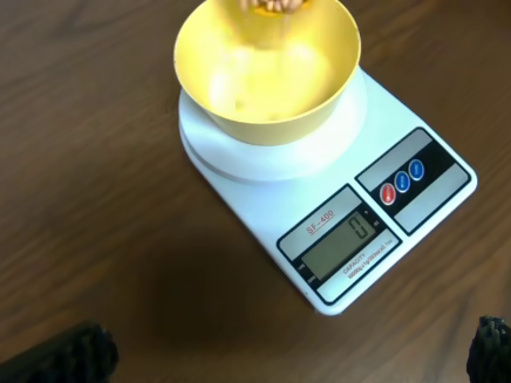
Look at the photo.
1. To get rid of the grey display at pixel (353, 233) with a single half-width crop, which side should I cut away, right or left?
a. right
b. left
a
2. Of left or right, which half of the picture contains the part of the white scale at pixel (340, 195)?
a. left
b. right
b
